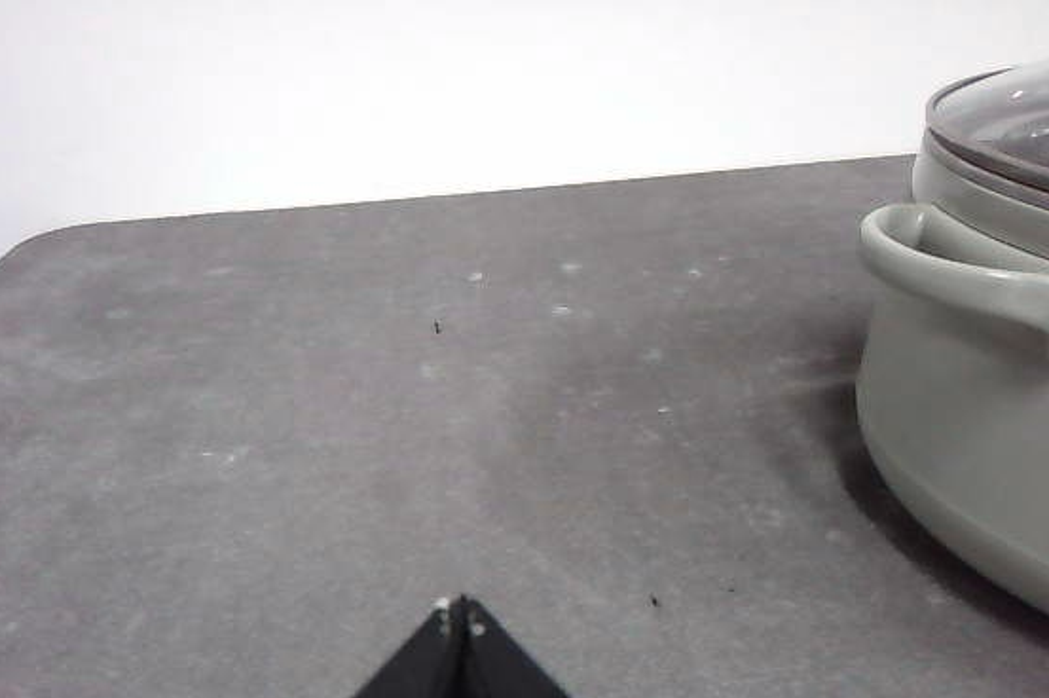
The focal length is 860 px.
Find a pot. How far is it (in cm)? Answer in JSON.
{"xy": [958, 420], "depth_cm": 27.0}
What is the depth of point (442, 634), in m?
0.117
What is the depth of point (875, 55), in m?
0.725
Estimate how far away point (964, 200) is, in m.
0.259
